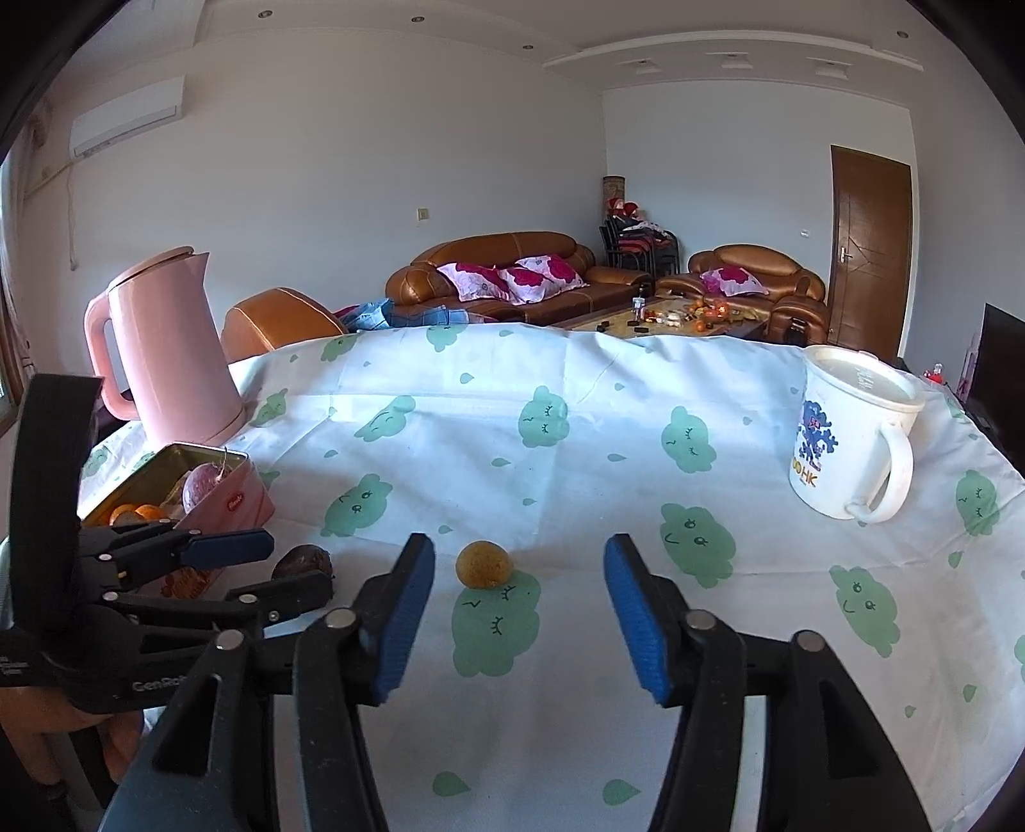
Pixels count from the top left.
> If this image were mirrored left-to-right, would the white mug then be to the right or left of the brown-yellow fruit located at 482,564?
left
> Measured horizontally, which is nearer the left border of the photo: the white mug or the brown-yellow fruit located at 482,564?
the brown-yellow fruit
